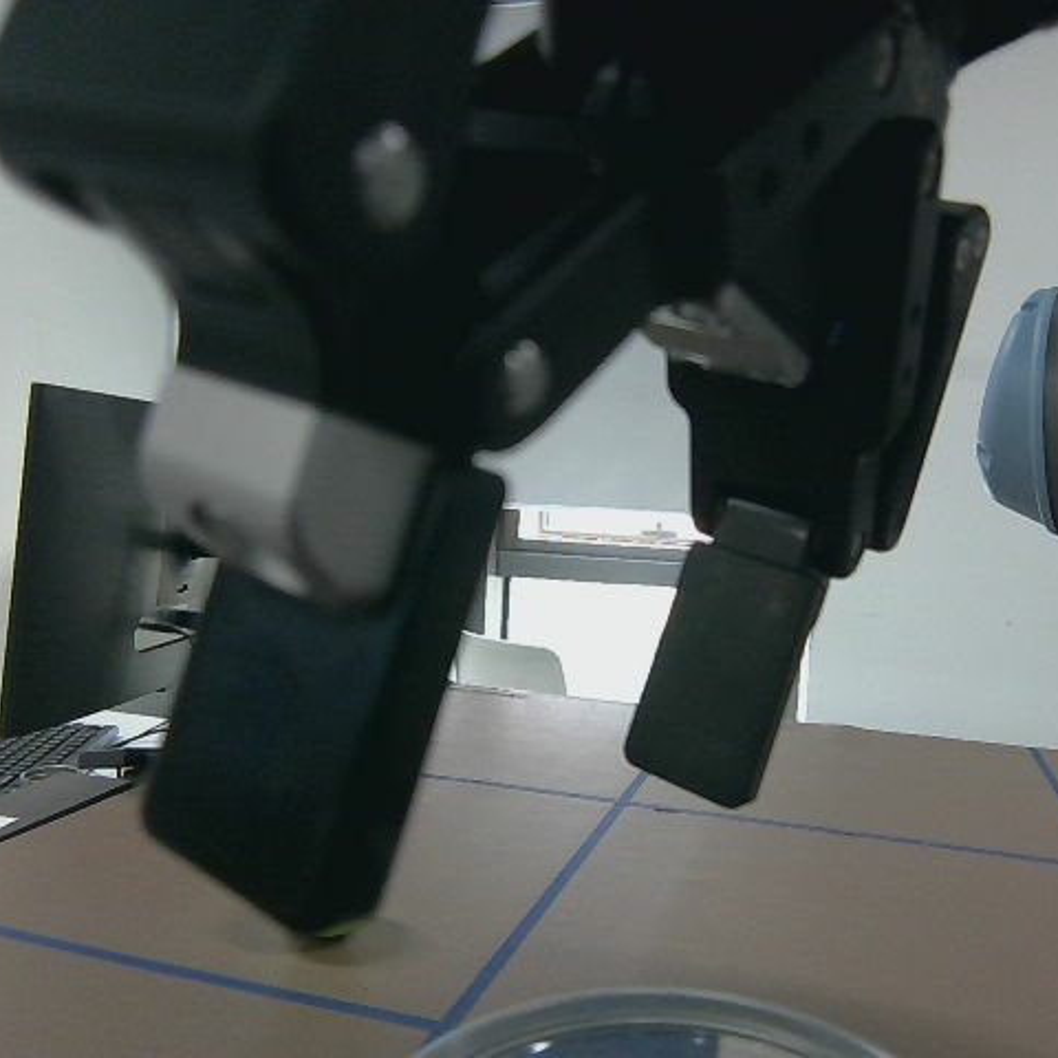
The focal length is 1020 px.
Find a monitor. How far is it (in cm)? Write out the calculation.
Location: (98, 574)
Edges: (91, 711), (122, 397)
Size in pixels = √((122 - 91)² + (711 - 397)²) = 316 px
Physical size ≈ 30.9 cm
Distance = focal length × physical size / size in pixels = 1020 × 30.9 / 316 = 99.7 cm
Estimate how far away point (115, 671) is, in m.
1.042
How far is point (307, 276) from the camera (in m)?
0.076
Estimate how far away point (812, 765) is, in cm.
106.3
